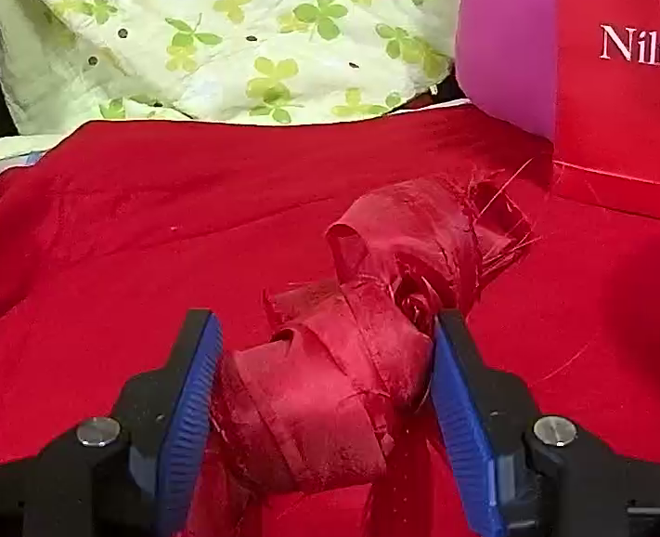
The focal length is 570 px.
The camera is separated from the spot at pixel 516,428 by 3.4 inches.
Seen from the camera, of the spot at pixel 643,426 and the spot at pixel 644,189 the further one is the spot at pixel 644,189.
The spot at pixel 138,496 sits 2.9 inches from the camera.
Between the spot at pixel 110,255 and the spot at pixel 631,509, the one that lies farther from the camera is the spot at pixel 110,255.
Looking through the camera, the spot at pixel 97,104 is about 41.8 inches away.
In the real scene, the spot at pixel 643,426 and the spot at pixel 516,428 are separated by 13.7 inches, point to point.
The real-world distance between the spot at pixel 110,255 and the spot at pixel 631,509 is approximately 27.2 inches.
